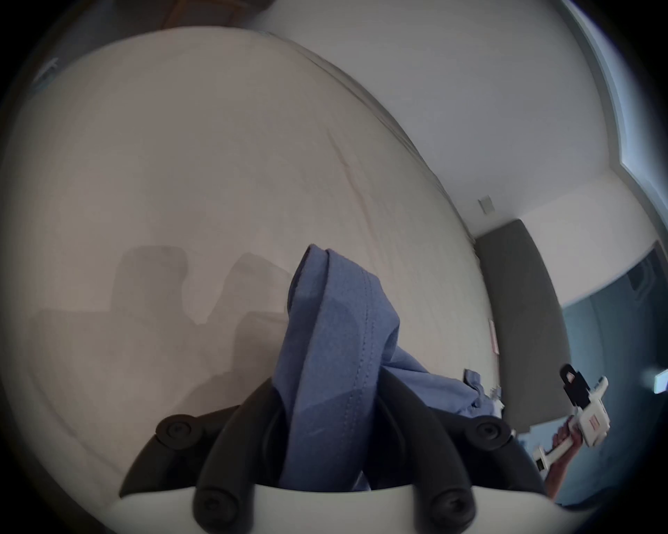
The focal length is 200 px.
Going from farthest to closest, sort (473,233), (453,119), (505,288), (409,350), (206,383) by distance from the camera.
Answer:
1. (473,233)
2. (505,288)
3. (453,119)
4. (409,350)
5. (206,383)

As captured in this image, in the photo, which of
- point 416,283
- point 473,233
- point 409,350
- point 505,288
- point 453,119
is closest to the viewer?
point 409,350

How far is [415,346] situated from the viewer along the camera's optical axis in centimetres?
25.8

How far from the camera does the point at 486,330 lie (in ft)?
2.445

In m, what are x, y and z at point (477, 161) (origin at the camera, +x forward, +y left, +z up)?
(0.976, -0.967, 0.715)

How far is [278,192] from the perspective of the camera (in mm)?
184

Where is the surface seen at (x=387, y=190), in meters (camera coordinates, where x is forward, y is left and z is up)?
(0.380, -0.109, 0.160)

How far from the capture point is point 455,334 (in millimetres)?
395

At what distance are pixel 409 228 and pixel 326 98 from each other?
1.311 ft

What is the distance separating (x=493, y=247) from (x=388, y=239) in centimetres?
153.2

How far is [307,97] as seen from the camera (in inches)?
12.55

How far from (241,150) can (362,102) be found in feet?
2.583

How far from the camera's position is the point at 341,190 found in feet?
0.854

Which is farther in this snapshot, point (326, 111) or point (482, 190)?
point (482, 190)

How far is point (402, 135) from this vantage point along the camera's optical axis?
882 mm

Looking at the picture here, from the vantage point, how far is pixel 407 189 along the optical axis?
49.0 centimetres

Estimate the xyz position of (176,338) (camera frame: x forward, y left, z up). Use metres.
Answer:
(0.091, 0.097, -0.043)

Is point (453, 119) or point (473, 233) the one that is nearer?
point (453, 119)

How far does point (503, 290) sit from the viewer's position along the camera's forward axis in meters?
1.054

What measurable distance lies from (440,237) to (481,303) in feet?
1.813

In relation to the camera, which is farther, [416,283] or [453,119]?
[453,119]

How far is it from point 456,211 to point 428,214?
0.973 m

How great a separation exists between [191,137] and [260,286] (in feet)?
0.537
